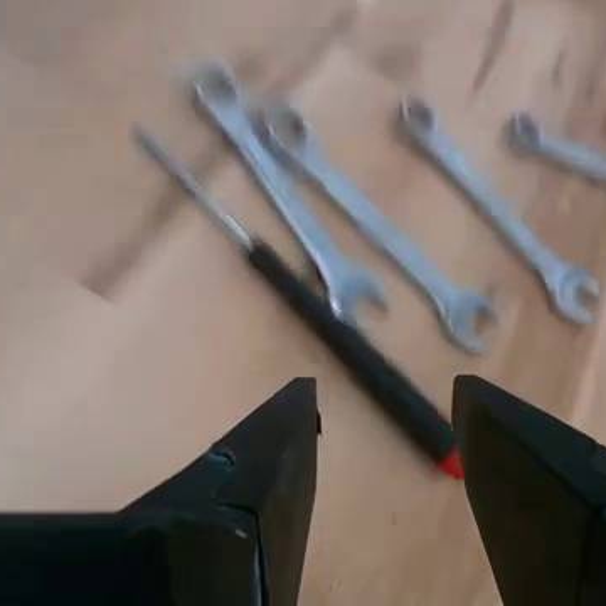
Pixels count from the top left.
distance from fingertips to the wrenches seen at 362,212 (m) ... 0.124
